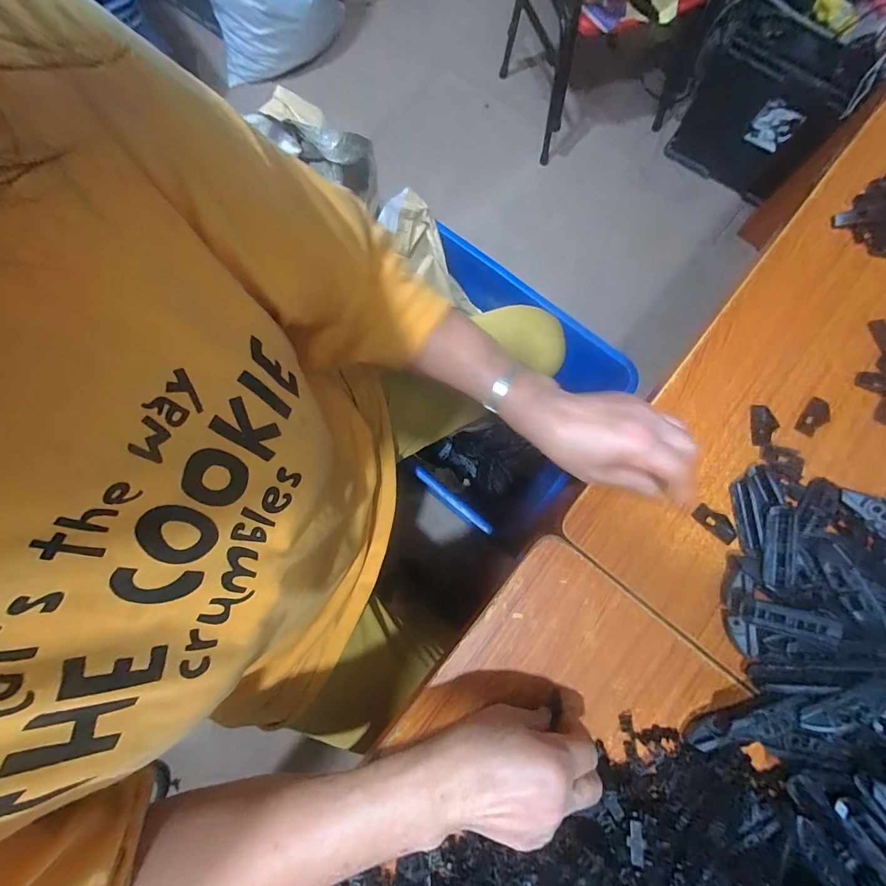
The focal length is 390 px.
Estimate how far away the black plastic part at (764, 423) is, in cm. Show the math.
Endpoints: (763, 405), (763, 446)
Real span: about 4.2 cm
Apparent span = 446 - 405 = 41 px
Depth = focal length * real span / apparent span = 390 * 4.2 / 41 = 40.0 cm
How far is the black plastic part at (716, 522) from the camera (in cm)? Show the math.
Endpoints: (695, 507), (736, 539)
Real span: about 4.9 cm
Apparent span = sqrt((736 - 695)^2 + (539 - 507)^2) = 52 px
Depth = focal length * real span / apparent span = 390 * 4.9 / 52 = 36.8 cm
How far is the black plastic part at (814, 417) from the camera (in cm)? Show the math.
Endpoints: (826, 401), (803, 434)
Real span: about 4.1 cm
Apparent span = sqrt((826 - 803)^2 + (434 - 401)^2) = 40 px
Depth = focal length * real span / apparent span = 390 * 4.1 / 40 = 40.0 cm
